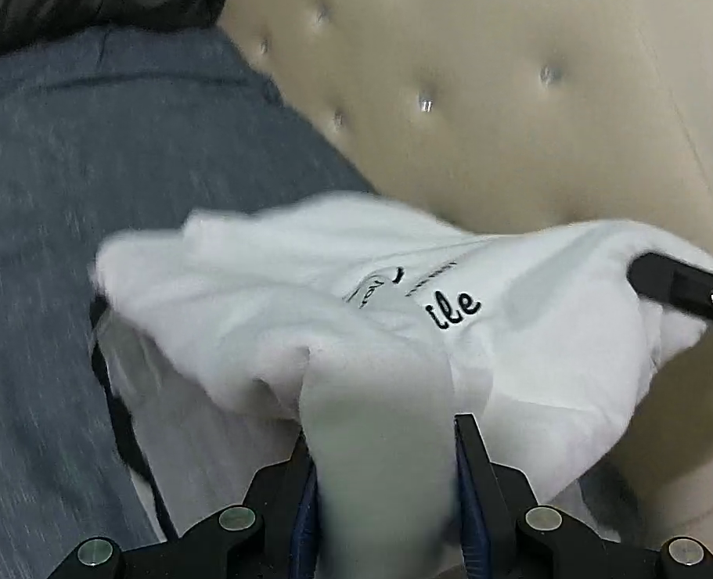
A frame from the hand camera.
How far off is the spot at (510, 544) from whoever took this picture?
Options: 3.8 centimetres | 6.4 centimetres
6.4 centimetres
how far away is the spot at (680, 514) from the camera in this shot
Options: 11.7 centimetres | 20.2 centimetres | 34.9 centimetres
34.9 centimetres
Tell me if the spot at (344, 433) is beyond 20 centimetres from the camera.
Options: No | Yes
No
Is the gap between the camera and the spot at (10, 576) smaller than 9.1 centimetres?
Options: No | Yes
No
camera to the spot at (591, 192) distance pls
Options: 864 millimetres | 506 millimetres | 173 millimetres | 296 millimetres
296 millimetres
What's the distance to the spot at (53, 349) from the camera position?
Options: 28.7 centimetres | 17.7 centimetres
28.7 centimetres
